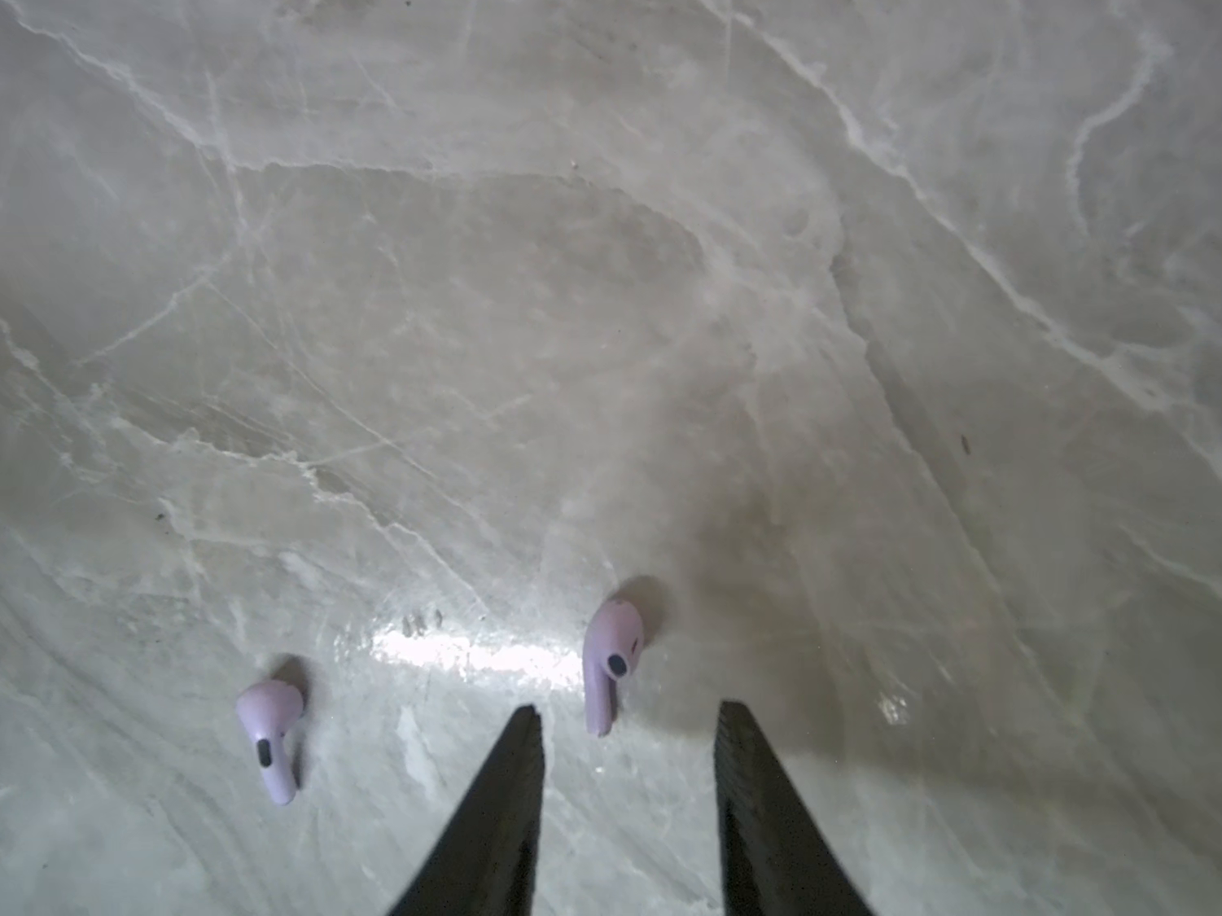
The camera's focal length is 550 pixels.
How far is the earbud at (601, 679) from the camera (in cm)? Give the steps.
Real span ~ 3.2 cm
Edge pixels: (587, 728), (625, 601)
Span in the image = sqrt((625 - 587)**2 + (728 - 601)**2) = 133 px
Depth = focal length * real span / span in the image = 550 * 3.2 / 133 = 13.2 cm
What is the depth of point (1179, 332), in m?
0.12
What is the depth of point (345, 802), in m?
0.15
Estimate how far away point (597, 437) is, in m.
0.14
